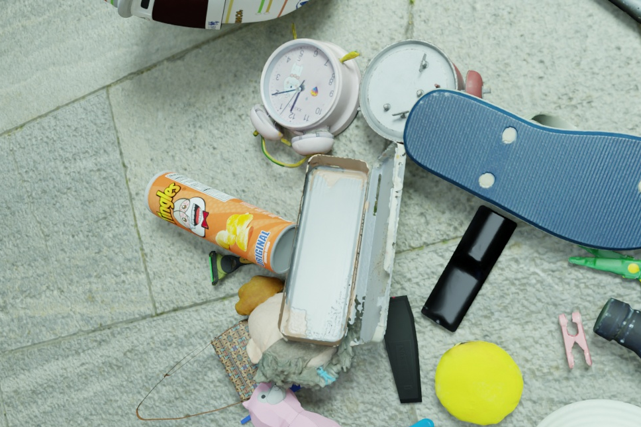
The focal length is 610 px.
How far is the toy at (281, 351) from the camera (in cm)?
71.6
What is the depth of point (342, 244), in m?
0.600
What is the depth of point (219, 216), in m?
0.719
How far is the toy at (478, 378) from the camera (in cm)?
65.7
